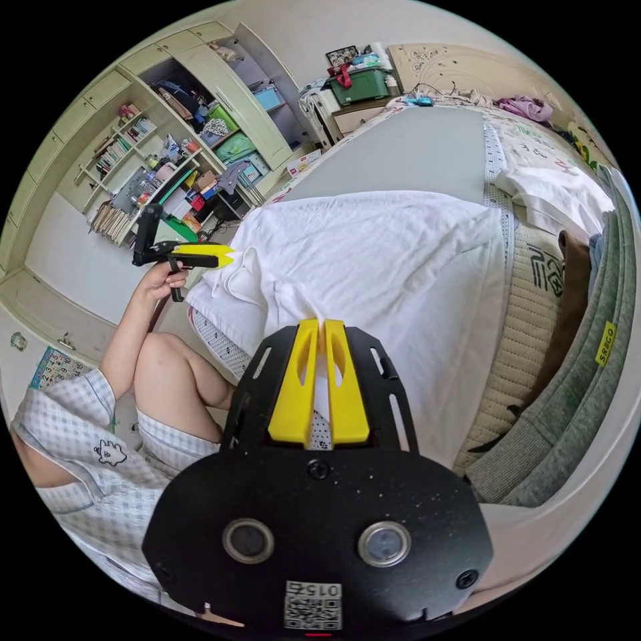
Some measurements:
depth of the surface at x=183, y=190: 176.6 cm
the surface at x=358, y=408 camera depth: 6.7 cm
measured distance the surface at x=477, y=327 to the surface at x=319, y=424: 23.7 cm
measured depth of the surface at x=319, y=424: 22.3 cm
